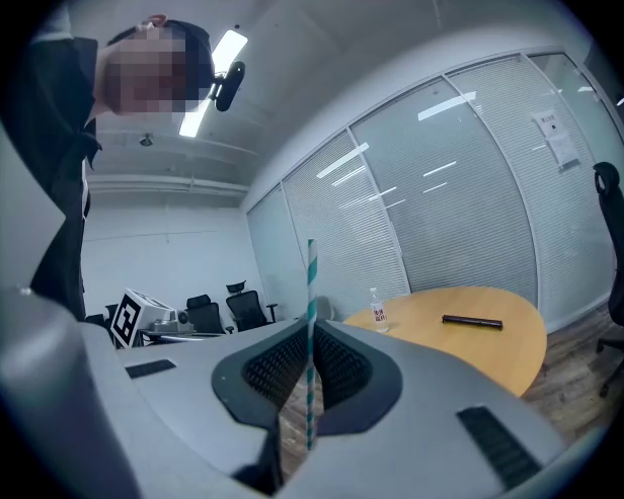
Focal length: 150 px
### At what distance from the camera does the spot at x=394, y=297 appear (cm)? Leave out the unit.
125

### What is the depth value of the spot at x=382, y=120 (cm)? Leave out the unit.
108

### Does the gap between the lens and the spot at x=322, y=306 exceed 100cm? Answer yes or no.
yes

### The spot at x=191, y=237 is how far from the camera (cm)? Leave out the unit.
214

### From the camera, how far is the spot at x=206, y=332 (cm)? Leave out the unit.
173

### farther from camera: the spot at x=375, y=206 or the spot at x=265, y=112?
spot at x=265, y=112

